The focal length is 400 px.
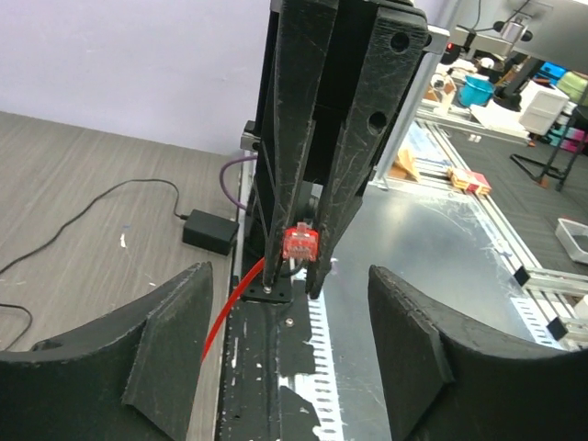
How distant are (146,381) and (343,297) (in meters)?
0.503

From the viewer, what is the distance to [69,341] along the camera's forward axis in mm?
74

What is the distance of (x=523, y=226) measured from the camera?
9.083ft

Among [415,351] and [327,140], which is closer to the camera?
[415,351]

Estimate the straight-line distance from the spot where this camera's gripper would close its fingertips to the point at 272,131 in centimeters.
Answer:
7.5

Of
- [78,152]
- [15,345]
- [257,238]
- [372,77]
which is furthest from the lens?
[78,152]

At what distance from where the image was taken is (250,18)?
2.196ft

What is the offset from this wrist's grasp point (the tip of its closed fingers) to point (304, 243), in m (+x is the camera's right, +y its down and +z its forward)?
(0.006, -0.010, 0.007)

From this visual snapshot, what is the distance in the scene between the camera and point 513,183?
131.23 inches

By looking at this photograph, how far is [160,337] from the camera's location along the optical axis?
9.0cm

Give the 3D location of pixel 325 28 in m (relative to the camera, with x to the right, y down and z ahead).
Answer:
(0.013, -0.075, 0.156)

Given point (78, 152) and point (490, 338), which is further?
point (78, 152)

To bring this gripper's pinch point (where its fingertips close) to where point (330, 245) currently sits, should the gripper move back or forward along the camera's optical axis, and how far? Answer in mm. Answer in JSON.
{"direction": "forward", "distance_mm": 23}

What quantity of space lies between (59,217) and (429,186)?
0.741 m

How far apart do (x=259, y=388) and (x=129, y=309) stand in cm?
37.0

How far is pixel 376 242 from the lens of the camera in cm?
69.3

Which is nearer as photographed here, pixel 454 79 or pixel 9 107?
pixel 9 107

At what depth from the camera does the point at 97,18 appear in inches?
25.84

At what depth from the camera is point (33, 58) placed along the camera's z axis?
2.252 feet

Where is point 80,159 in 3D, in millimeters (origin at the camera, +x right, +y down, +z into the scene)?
(-356, -102, 661)

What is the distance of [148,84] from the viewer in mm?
728

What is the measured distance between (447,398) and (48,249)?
55.0 centimetres

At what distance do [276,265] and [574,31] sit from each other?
991mm

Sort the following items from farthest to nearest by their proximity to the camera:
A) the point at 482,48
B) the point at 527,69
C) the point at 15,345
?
the point at 527,69 > the point at 482,48 > the point at 15,345

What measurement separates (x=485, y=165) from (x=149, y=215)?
138.11 inches

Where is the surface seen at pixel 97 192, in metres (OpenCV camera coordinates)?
(-0.302, -0.043, 0.611)

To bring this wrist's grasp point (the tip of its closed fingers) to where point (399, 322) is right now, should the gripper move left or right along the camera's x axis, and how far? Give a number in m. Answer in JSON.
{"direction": "right", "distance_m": 0.029}
